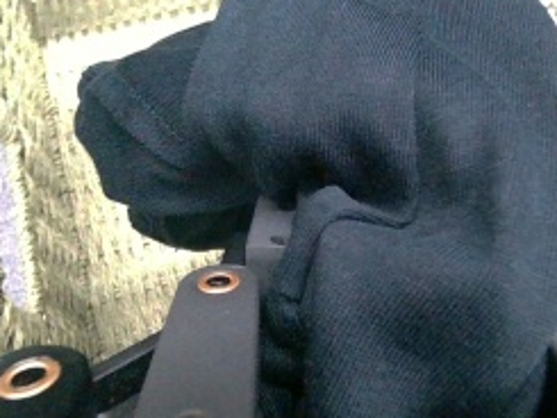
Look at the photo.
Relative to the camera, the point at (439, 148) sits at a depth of 7.2 centimetres.
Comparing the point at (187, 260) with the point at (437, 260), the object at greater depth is the point at (187, 260).
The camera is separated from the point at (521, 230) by 6.4 centimetres.
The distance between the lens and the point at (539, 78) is 7.1 centimetres.
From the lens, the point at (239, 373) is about 6.1 centimetres away.
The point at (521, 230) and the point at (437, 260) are 1.2 centimetres apart.
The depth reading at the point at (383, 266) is 6.9 centimetres.
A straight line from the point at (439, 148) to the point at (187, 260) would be 23.6 centimetres long.
